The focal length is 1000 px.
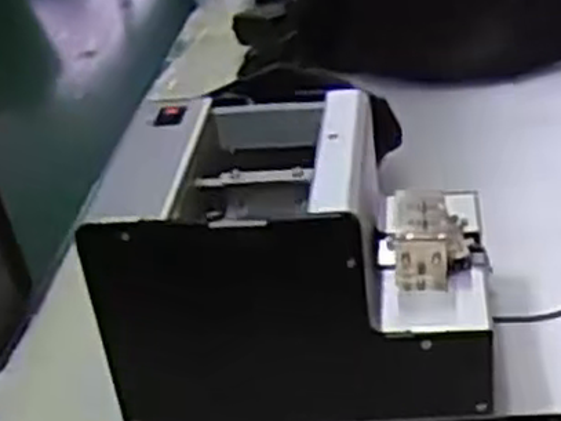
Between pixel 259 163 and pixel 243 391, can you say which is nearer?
pixel 243 391

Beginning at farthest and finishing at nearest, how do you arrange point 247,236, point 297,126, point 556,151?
point 556,151 > point 297,126 > point 247,236

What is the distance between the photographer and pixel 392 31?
0.848 metres

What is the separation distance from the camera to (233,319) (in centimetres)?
45.9

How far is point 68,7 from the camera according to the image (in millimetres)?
2137

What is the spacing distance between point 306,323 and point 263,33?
520mm

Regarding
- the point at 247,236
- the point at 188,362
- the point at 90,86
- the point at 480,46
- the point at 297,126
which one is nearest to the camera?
the point at 247,236

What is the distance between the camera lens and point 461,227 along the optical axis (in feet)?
1.665

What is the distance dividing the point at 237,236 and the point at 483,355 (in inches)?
4.97

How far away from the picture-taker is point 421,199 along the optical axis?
49.2 cm

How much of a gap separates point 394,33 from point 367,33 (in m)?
0.024

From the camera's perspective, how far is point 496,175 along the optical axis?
0.692m

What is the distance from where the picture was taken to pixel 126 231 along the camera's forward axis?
435 mm

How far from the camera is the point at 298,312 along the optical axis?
451 mm

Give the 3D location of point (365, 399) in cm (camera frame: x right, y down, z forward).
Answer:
(4.0, 8.9, 46.9)

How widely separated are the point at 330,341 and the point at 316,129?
0.128m

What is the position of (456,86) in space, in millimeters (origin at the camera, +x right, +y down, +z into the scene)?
(148, -104, 831)

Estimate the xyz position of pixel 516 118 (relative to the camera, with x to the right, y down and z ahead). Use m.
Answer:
(0.181, -0.071, 0.757)

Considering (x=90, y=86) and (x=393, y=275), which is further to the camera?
(x=90, y=86)

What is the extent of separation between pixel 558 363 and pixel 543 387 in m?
0.016

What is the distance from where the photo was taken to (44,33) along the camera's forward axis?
83.44 inches
